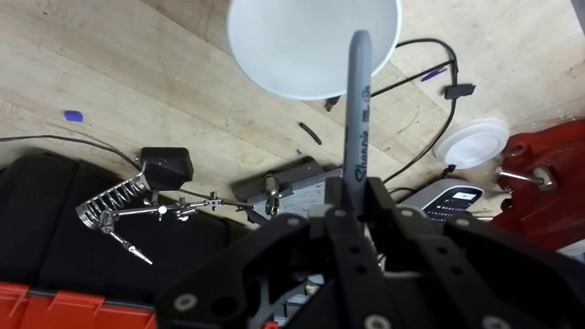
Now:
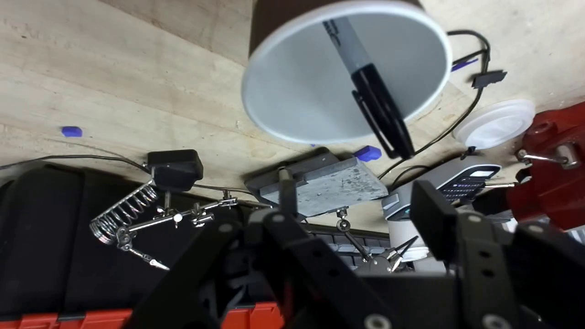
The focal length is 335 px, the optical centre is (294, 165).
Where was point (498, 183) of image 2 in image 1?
[485, 216]
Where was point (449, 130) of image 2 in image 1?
[429, 147]
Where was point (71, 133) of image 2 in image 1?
[72, 117]
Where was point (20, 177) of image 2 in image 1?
[16, 160]
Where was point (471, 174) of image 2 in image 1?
[454, 196]
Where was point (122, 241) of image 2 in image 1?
[104, 223]
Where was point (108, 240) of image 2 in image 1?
[92, 224]
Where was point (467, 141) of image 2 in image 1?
[446, 158]
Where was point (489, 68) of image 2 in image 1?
[459, 81]
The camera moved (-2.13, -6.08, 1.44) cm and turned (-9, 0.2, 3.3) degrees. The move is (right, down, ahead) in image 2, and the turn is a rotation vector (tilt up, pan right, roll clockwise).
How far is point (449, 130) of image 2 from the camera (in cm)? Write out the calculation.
In image 1: (429, 147)
Lens distortion: small
Without the rotation = (429, 147) rotated by (9, -0.2, -3.3) degrees = (428, 85)
Parallax in y = 85 - 130 = -45 px
Pixels from centre = 85 - 165 = -80 px
Depth = (focal length * move down - pixels from centre * move ahead) / parallax = (335 * (-6.08) - (-80) * 1.44) / (-45) = (-2036.8 - (-115.2)) / (-45) = -1921.6 / (-45) = 42.7 cm
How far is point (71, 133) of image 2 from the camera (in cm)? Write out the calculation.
In image 1: (72, 117)
Lens distortion: small
Without the rotation = (72, 117) rotated by (9, -0.2, -3.3) degrees = (59, 75)
Parallax in y = 75 - 133 = -58 px
Pixels from centre = 75 - 165 = -90 px
Depth = (focal length * move down - pixels from centre * move ahead) / parallax = (335 * (-6.08) - (-90) * 1.44) / (-58) = (-2036.8 - (-129.6)) / (-58) = -1907.2 / (-58) = 32.9 cm
